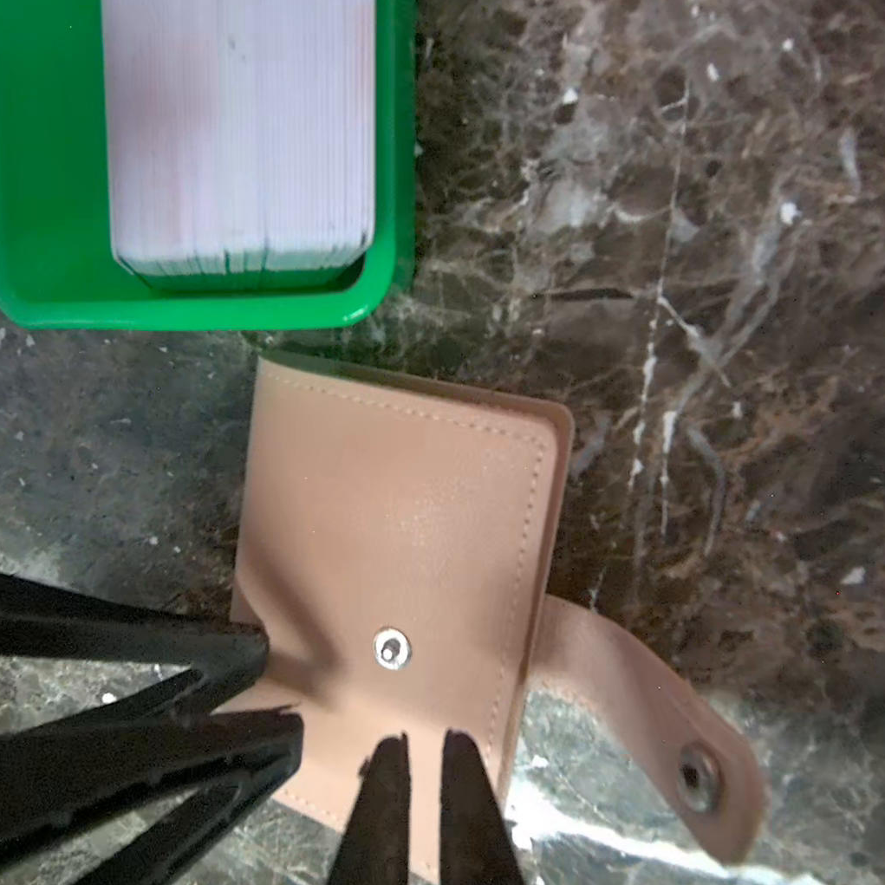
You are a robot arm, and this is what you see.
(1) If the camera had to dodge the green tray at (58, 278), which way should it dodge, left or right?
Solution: right
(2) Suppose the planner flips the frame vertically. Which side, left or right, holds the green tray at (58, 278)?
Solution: left
